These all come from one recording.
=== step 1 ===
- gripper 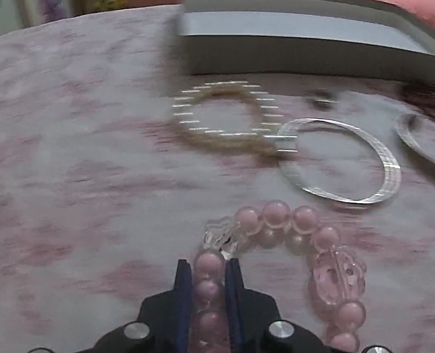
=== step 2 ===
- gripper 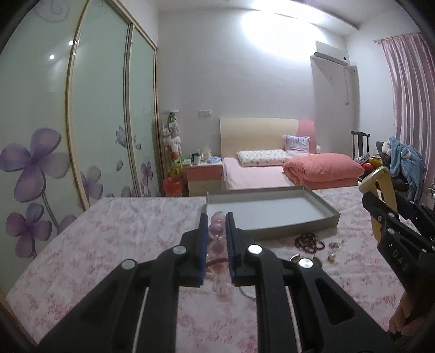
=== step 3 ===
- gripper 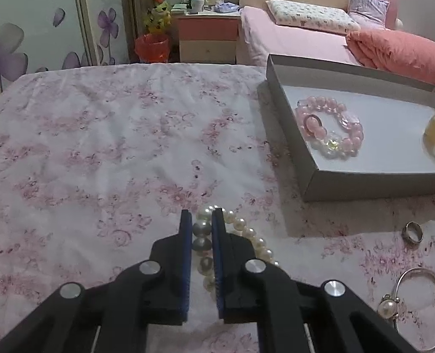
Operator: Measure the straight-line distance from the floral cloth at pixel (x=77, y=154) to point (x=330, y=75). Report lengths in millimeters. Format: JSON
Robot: {"value_mm": 329}
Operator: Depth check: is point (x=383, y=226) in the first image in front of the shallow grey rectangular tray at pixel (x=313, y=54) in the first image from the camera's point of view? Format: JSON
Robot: {"value": true}
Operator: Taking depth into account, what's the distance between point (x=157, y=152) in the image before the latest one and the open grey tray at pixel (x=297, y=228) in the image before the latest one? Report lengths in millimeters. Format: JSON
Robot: {"value_mm": 2218}
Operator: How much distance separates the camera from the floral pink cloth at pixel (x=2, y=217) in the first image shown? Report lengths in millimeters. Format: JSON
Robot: {"value_mm": 145}
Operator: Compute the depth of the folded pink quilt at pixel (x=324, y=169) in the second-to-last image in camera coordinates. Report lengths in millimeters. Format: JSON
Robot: {"value_mm": 1169}
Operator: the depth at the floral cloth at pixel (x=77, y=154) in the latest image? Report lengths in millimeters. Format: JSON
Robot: {"value_mm": 220}
